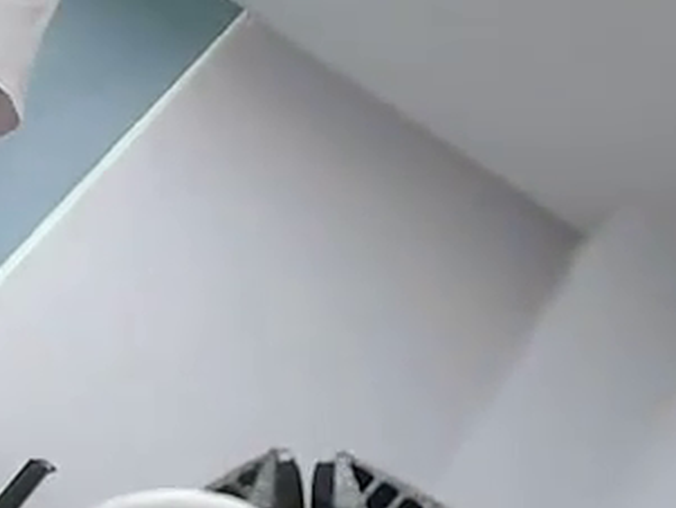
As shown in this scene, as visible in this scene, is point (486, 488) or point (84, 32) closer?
point (486, 488)

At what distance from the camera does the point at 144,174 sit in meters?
2.368

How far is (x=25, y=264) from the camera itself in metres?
2.196

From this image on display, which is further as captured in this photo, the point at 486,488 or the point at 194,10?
the point at 194,10

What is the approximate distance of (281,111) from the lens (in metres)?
2.530

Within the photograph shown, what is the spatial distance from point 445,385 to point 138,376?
668 mm

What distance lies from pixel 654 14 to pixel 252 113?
3.256 ft

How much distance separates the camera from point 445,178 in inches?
99.58

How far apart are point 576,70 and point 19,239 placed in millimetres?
1244

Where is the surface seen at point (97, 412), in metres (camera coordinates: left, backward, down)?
(0.485, -2.065, 0.321)

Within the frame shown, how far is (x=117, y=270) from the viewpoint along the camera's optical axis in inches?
87.96

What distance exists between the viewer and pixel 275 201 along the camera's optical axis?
94.73 inches

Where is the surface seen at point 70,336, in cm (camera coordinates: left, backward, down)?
(55.6, -213.8, 17.2)

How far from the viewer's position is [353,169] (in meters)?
2.492

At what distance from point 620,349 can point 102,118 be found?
51.05 inches

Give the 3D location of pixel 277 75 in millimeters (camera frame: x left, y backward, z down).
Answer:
(151, -2581, -446)

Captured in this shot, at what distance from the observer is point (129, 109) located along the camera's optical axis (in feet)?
8.072

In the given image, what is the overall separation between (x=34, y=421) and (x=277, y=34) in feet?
3.795

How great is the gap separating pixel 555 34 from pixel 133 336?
3.561ft

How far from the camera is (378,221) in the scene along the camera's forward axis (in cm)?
243.3
